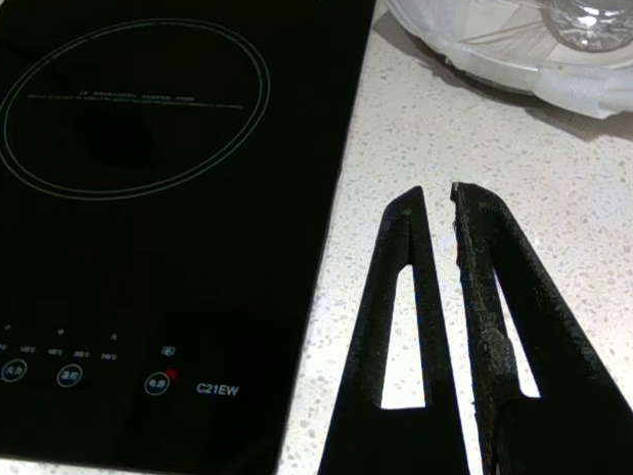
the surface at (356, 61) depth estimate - 47.4 cm
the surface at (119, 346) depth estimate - 35.4 cm
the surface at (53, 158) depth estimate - 44.5 cm
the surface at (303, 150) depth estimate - 42.5 cm
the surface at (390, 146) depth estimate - 42.6 cm
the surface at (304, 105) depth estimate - 45.1 cm
